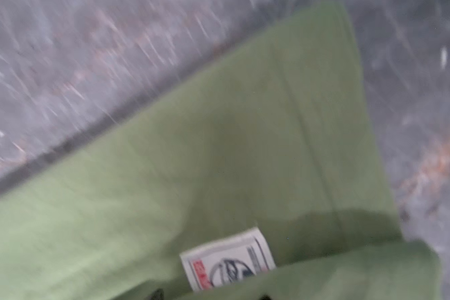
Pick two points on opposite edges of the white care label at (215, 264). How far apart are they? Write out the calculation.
True size: about 4.1 cm
Endpoints: (186, 274), (268, 247)
Size in pixels = sqrt((268 - 186)^2 + (274 - 247)^2) = 86 px
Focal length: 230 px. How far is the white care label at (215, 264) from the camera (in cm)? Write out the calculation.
Distance from the camera = focal length * true size / size in pixels = 230 * 4.1 / 86 = 11.0 cm
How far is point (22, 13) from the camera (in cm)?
10.7
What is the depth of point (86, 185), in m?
0.108
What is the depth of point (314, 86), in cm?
9.3
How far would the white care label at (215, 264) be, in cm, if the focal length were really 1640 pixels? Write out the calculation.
Distance from the camera = focal length * true size / size in pixels = 1640 * 4.1 / 86 = 78.2 cm
